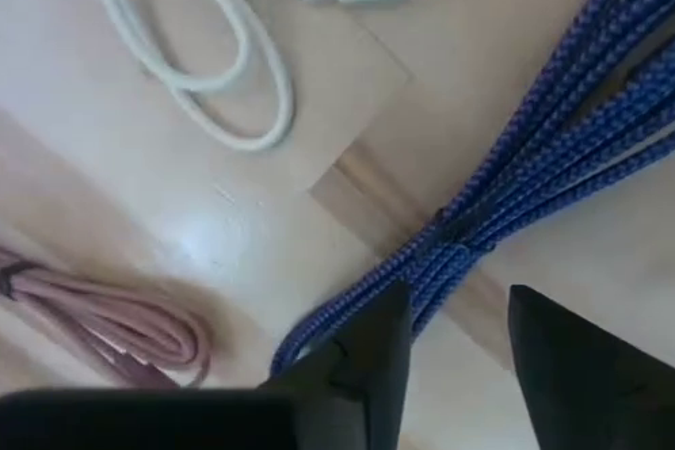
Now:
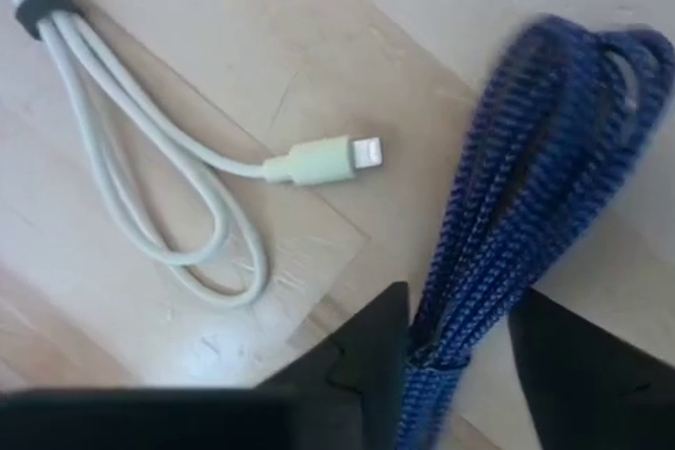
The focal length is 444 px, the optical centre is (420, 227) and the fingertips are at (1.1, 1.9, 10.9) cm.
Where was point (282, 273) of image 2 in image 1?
[310, 113]
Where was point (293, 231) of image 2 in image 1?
[326, 63]
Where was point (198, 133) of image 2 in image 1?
out of view
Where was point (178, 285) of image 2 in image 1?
[184, 116]
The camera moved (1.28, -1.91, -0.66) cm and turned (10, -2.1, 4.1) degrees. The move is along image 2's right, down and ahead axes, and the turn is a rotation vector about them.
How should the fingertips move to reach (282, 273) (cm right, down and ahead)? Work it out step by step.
Same point in image 1: (310, 113)
Lens distortion: small
With the camera's turn undone = (310, 113) rotated by (-10, 2.1, -4.1) degrees = (325, 201)
Disparity in y = 201 - 273 = -72 px
Pixels from centre = 201 - 227 = -26 px
Depth = (focal length * move down - pixels from centre * move ahead) / disparity = (444 * (-1.91) - (-26) * (-0.66)) / (-72) = (-848.04 - 17.16) / (-72) = -865.2 / (-72) = 12.0 cm
Right of the camera = (x - centre x) * depth / focal length = (282 - 420) * 12.0 / 444 = -3.7 cm
Down from the camera = (y - centre y) * depth / focal length = (273 - 227) * 12.0 / 444 = 1.2 cm
From the fingertips = (right, down, depth) - fingertips = (-3.7, 1.2, 12.0) - (1.1, 1.9, 10.9) = (-4.8, -0.7, 1.1) cm
Would closing now pinch that exact spot? maybe
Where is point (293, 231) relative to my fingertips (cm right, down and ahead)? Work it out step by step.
Same point in image 1: (326, 63)
Lens distortion: small
With the camera's turn undone = (326, 63) rotated by (-10, 2.1, -4.1) degrees = (339, 153)
Disparity in y = 153 - 231 = -78 px
Pixels from centre = 153 - 227 = -74 px
Depth = (focal length * move down - pixels from centre * move ahead) / disparity = (444 * (-1.91) - (-74) * (-0.66)) / (-78) = (-848.04 - 48.84) / (-78) = -896.88 / (-78) = 11.5 cm
Right of the camera = (x - centre x) * depth / focal length = (293 - 420) * 11.5 / 444 = -3.3 cm
Down from the camera = (y - centre y) * depth / focal length = (231 - 227) * 11.5 / 444 = 0.1 cm
From the fingertips = (right, down, depth) - fingertips = (-3.3, 0.1, 11.5) - (1.1, 1.9, 10.9) = (-4.4, -1.8, 0.6) cm
Would closing now pinch that exact spot? maybe
